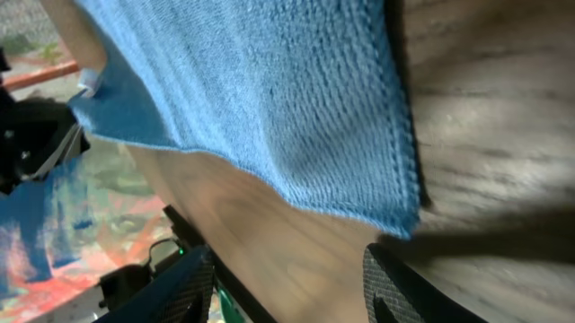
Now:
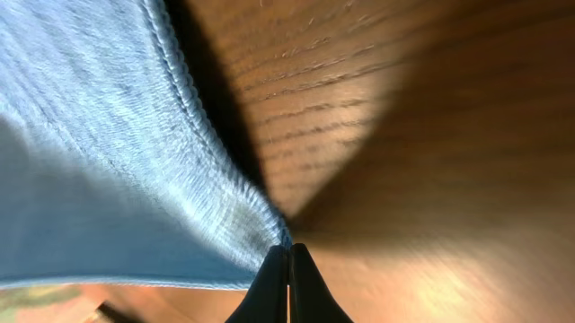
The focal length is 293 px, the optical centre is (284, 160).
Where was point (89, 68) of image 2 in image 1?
out of view
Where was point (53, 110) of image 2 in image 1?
out of view
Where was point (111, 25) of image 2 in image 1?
out of view
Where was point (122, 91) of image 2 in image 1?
out of view
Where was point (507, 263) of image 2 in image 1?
out of view
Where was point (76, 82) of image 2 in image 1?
out of view
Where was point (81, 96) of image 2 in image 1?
out of view
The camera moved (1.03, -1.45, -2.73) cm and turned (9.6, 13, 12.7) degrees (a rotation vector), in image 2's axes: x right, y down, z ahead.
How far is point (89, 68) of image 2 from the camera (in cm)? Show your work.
In image 1: out of view, so can't triangulate
Depth by eye ≈ 11.1 cm
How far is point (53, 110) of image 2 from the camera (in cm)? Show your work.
In image 1: out of view, so can't triangulate
Depth by eye ≈ 15.0 cm
